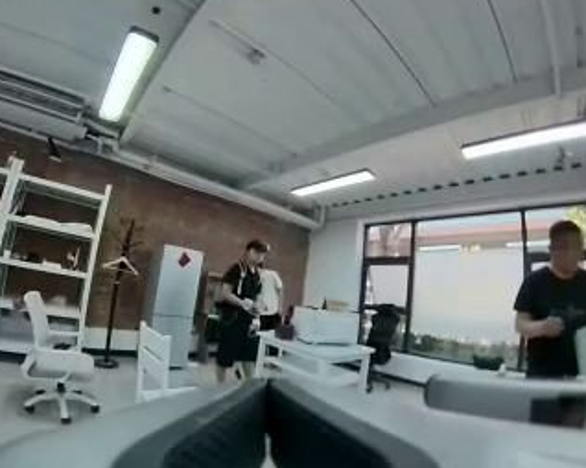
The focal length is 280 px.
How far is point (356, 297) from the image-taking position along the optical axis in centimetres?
464.8

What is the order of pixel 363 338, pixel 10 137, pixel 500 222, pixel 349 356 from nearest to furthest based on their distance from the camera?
1. pixel 349 356
2. pixel 10 137
3. pixel 500 222
4. pixel 363 338

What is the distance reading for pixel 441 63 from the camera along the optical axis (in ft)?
5.896

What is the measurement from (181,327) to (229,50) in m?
2.920

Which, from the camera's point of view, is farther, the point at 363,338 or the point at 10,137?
the point at 363,338

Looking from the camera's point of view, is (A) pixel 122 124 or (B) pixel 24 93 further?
(A) pixel 122 124

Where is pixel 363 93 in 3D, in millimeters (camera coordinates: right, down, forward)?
(627, -1214, 2254)

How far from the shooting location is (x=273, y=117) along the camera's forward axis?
269.8 cm

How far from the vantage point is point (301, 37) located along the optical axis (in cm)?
173.5

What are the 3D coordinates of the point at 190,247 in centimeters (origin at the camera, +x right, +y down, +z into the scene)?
(-146.1, 19.7, 380.1)

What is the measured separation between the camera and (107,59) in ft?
6.061

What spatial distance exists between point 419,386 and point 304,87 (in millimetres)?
3983

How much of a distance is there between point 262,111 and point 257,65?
2.044 feet

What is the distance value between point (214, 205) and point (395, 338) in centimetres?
350.8

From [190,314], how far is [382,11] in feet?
11.239

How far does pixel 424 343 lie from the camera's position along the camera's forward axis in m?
3.843

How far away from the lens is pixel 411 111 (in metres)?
2.397

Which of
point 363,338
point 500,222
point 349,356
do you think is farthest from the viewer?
point 363,338

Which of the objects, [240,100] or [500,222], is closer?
[240,100]

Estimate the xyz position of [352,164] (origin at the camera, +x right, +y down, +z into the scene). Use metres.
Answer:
(0.788, -0.902, 3.578)

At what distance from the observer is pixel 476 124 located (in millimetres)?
2395

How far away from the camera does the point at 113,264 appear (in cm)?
267.9

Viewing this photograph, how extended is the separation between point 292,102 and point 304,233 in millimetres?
3241
